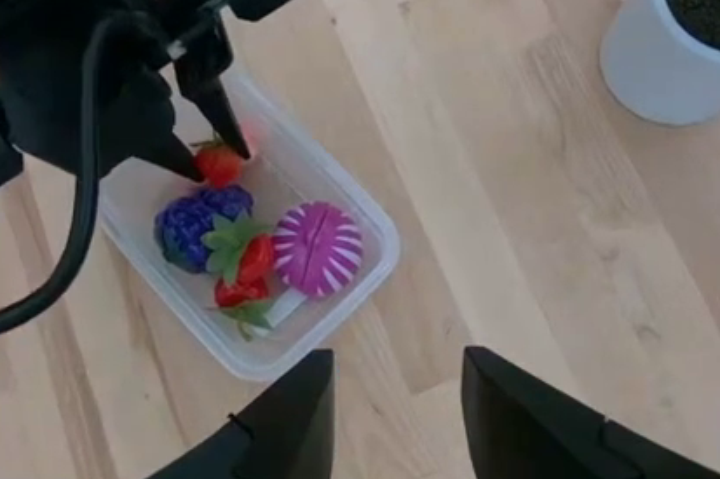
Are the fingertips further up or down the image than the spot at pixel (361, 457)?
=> Up
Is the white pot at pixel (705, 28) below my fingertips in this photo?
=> No
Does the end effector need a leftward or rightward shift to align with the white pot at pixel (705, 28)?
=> Right
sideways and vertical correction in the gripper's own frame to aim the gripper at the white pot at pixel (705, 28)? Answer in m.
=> Right by 0.184 meters, up by 0.074 meters
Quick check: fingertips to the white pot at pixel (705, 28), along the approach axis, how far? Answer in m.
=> ~0.232 meters
